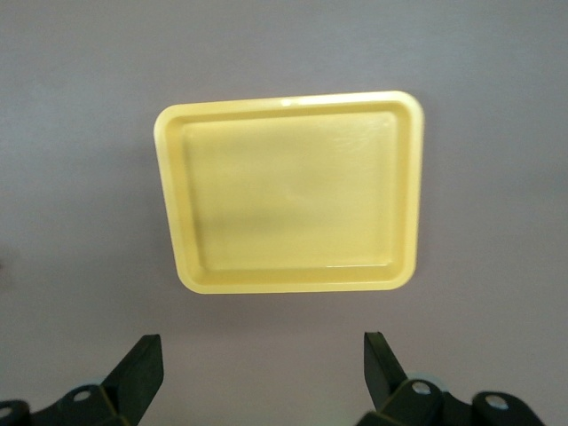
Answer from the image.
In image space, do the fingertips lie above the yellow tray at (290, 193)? no
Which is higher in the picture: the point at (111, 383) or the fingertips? the fingertips
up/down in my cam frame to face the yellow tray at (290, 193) up
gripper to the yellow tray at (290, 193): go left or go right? right
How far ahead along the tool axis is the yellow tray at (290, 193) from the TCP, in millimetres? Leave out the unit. 318
